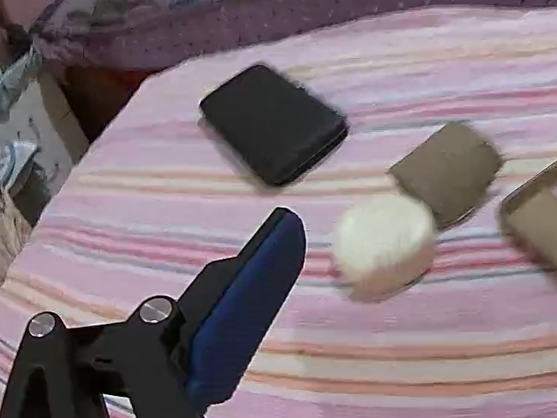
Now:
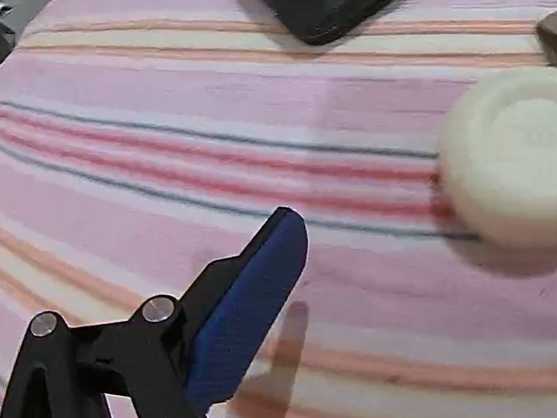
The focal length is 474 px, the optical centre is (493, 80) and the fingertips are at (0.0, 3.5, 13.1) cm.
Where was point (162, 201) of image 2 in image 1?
[184, 274]
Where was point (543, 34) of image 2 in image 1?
[394, 175]
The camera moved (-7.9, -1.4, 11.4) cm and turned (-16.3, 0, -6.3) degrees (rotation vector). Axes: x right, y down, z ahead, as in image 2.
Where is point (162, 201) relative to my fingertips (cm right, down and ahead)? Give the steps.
Same point in image 1: (184, 274)
Lens distortion: too large to triangulate
Estimated depth ≈ 13.6 cm
Right of the camera ≈ -12.0 cm
Down from the camera ≈ 4.3 cm
Offset = (right, down, depth) − fingertips = (-12.0, 4.3, 13.6) − (0.0, 3.5, 13.1) = (-12.0, 0.8, 0.5) cm
Between the fingers? no
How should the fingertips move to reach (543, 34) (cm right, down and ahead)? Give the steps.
Same point in image 1: (394, 175)
Lens distortion: small
Without the rotation = (394, 175) rotated by (16.3, 0, 6.3) degrees = (393, 28)
Disparity in x = 393 − 543 = -150 px
Pixels from centre = 393 − 493 = -100 px
Depth = (focal length × move right − pixels from centre × move ahead) ÷ disparity = (474 × (-7.9) − (-100) × 11.4) ÷ (-150) = (-3744.6 − (-1140)) ÷ (-150) = -2604.6 ÷ (-150) = 17.4 cm
Right of the camera = (x − centre x) × depth ÷ focal length = (543 − 493) × 17.4 ÷ 474 = 1.8 cm
Down from the camera = (y − centre y) × depth ÷ focal length = (34 − 80) × 17.4 ÷ 474 = -1.7 cm
Offset = (right, down, depth) − fingertips = (1.8, -1.7, 17.4) − (0.0, 3.5, 13.1) = (1.8, -5.2, 4.3) cm
Between the fingers? no
